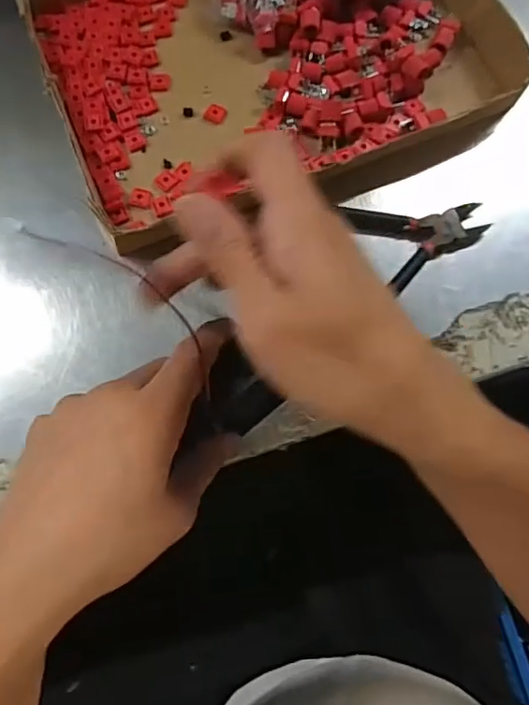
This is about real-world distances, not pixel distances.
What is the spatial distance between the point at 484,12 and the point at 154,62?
0.783 ft

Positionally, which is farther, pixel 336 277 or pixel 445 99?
pixel 445 99

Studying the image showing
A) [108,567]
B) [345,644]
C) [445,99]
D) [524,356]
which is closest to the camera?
[108,567]

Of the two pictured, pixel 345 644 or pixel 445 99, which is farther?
pixel 345 644

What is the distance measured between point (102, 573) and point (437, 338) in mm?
248

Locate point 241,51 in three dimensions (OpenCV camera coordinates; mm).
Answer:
(-18, -229, 410)

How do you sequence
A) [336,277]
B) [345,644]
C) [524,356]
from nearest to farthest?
[336,277]
[524,356]
[345,644]

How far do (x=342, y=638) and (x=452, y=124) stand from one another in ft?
1.413

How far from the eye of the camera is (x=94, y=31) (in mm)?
398

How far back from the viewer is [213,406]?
0.285 m

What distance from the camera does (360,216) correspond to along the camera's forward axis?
1.239ft

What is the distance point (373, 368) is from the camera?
19.6cm

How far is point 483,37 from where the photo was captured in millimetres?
405

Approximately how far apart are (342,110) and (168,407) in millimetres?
253

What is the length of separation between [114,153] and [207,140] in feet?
0.218

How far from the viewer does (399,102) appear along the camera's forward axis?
0.397m

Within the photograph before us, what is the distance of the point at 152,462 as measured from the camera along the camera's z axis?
0.779 feet

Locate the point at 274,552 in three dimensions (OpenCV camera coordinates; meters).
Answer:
(0.007, 0.188, 0.545)

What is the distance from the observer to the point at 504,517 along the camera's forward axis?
0.254 meters

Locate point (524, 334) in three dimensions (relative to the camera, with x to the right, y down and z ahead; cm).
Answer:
(16.3, -1.3, 37.1)

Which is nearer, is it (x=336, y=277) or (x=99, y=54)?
(x=336, y=277)

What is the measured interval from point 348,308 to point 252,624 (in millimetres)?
428

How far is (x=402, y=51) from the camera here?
0.381 metres
